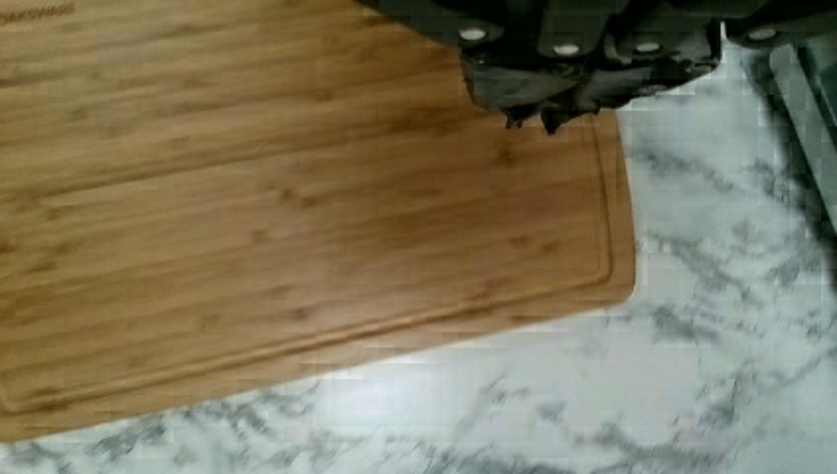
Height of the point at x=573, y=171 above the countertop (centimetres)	1.8
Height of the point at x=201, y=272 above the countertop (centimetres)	1.6
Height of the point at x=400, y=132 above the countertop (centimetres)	1.7
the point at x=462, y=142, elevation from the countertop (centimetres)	1.7
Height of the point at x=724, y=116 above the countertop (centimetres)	0.0
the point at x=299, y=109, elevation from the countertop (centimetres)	1.6
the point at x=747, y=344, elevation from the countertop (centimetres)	0.0
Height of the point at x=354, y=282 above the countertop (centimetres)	1.8
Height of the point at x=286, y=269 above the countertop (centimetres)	1.7
